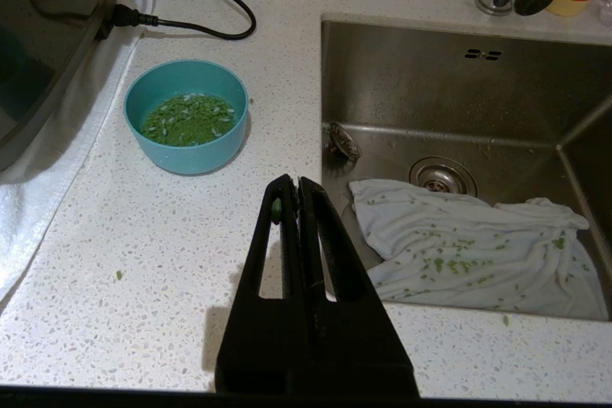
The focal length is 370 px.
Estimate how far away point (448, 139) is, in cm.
59.1
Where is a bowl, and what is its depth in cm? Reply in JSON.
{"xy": [187, 113], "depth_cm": 35.0}
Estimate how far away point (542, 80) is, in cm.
50.5
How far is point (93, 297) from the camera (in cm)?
27.1
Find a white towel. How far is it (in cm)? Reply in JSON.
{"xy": [468, 249], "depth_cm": 48.6}
